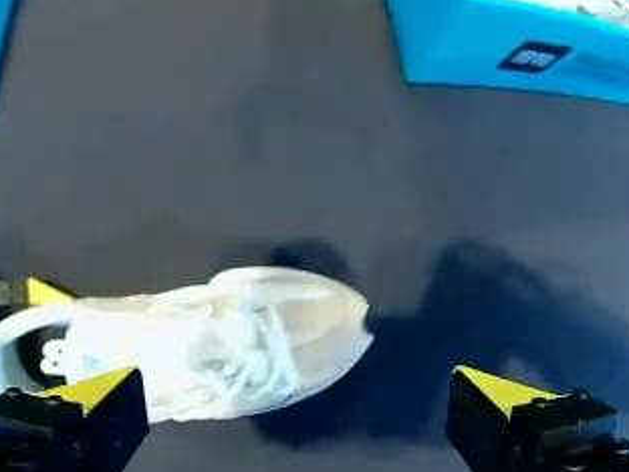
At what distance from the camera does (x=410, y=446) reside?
339 mm

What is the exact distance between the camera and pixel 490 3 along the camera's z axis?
0.790 ft

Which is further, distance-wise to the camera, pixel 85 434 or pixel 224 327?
pixel 224 327

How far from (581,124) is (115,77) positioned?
19.25 inches

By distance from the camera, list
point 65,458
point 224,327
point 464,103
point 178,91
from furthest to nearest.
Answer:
point 464,103, point 178,91, point 224,327, point 65,458

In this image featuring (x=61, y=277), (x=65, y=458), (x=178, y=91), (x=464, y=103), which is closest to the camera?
(x=65, y=458)

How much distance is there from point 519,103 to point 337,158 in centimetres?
20.9

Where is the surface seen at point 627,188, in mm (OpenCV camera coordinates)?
(375, -52, 404)

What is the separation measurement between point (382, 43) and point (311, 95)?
0.093 meters

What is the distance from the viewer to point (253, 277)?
306 millimetres

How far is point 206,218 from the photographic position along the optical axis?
0.336 meters

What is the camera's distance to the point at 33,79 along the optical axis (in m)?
0.324

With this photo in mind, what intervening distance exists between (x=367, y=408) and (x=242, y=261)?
0.163 m

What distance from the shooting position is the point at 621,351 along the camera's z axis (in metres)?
0.381

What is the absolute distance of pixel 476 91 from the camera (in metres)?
0.384

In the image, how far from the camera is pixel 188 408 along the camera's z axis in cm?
23.5

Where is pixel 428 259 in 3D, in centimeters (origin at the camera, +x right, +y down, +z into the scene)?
(9.8, 2.0, 35.8)

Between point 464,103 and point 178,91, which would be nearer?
point 178,91

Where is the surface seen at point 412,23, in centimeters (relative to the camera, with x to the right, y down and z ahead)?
(8.7, -18.4, 33.1)

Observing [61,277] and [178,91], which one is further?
[178,91]

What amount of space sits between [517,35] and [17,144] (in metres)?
0.445

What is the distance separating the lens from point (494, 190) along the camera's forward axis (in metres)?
0.375

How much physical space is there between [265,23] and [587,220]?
0.387m
